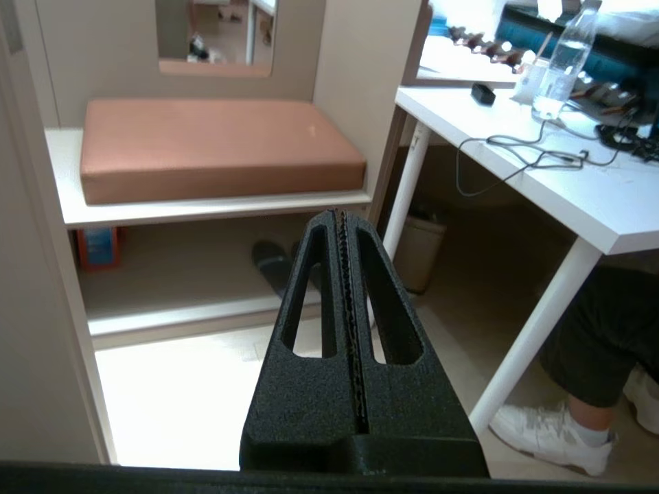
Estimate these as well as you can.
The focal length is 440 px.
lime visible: No
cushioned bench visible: Yes
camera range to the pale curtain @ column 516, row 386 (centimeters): Not found
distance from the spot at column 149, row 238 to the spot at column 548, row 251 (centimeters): 158.3
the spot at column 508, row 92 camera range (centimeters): 109.7
